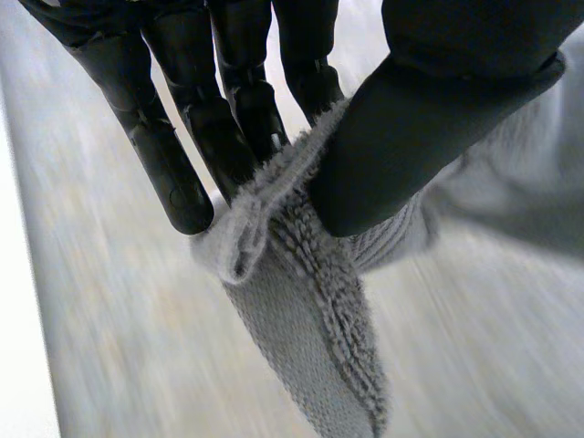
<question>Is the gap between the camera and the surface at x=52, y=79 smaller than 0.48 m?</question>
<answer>Nope.</answer>
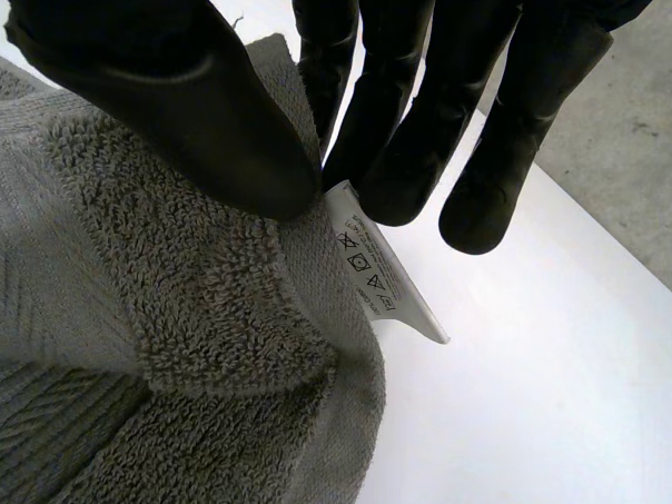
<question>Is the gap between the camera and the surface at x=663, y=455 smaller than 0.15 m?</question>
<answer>Nope.</answer>
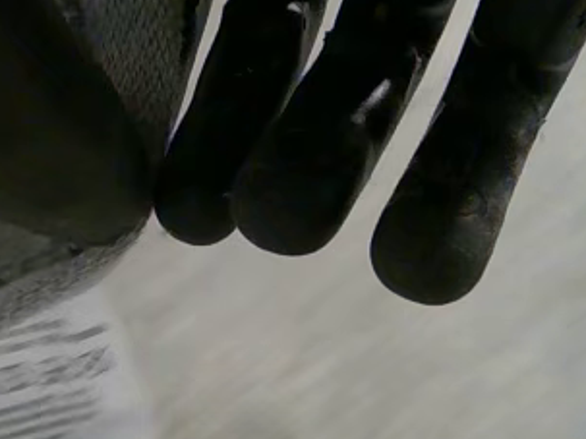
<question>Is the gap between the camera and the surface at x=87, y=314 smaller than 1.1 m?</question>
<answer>Yep.</answer>
